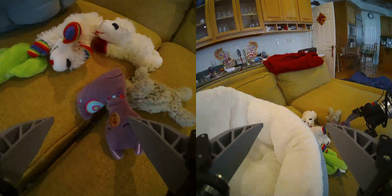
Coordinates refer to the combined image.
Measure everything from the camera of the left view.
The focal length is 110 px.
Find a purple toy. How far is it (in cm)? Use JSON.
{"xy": [105, 96], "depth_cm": 13.7}
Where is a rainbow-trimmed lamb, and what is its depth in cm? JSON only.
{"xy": [64, 55], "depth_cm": 16.3}
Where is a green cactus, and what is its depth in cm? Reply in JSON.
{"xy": [11, 66], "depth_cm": 15.0}
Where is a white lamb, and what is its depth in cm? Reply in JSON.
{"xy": [125, 44], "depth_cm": 20.9}
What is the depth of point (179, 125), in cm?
15.0
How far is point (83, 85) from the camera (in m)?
0.20
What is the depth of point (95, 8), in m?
0.40
